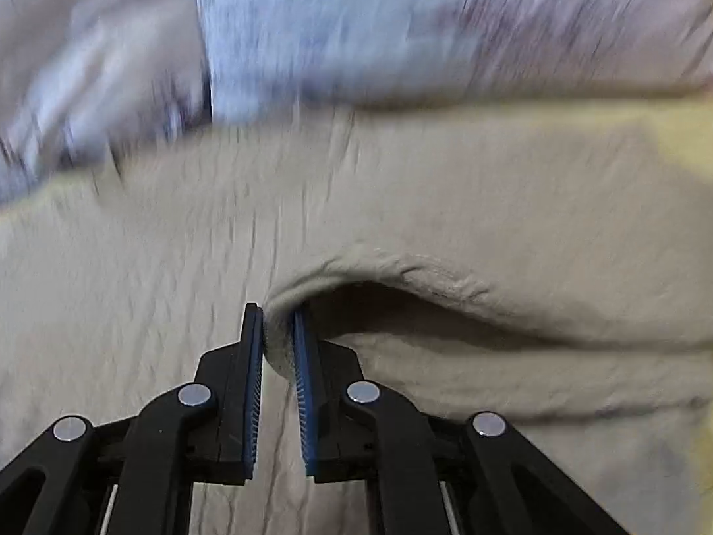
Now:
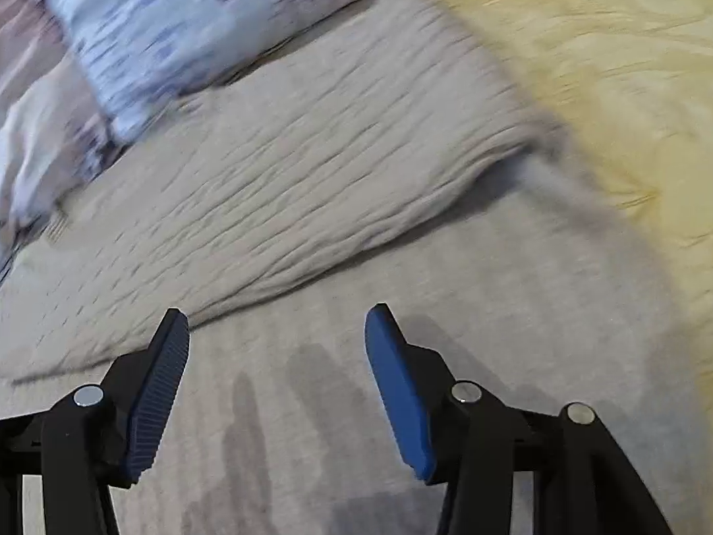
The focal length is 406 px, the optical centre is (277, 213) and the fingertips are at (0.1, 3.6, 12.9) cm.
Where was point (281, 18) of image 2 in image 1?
[460, 77]
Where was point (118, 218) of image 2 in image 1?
[185, 212]
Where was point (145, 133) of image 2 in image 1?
[249, 121]
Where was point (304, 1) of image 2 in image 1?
[491, 71]
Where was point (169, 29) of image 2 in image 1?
[330, 25]
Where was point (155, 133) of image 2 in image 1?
[260, 127]
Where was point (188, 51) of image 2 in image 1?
[341, 60]
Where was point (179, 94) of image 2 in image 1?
[307, 100]
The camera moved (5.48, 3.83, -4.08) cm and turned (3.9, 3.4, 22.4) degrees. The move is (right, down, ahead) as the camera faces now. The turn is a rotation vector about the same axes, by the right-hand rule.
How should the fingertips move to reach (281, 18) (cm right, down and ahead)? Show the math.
In image 1: (460, 77)
Lens distortion: too large to triangulate
Depth ≈ 25.9 cm
Right of the camera ≈ 0.2 cm
Down from the camera ≈ -13.6 cm
From the fingertips = (right, down, depth) − fingertips = (0.2, -13.6, 25.9) − (0.1, 3.6, 12.9) = (0.1, -17.2, 13.0) cm
Between the fingers? no
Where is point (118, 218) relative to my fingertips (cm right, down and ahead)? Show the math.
In image 1: (185, 212)
Lens distortion: small
Corrected for the turn = (185, 212) rotated by (-3.9, -3.4, -22.4) degrees = (171, 280)
Parallax in y = 280 − 218 = 62 px
Pixels from centre = 280 − 213 = 67 px
Depth = (focal length × move down − pixels from centre × move ahead) ÷ parallax = (406 × 3.83 − 67 × (-4.08)) ÷ 62 = (1554.98 − (-273.36)) ÷ 62 = 1828.34 ÷ 62 = 29.5 cm
Right of the camera ≈ -12.2 cm
Down from the camera ≈ 0.4 cm
From the fingertips = (right, down, depth) − fingertips = (-12.2, 0.4, 29.5) − (0.1, 3.6, 12.9) = (-12.3, -3.2, 16.6) cm
Between the fingers? no
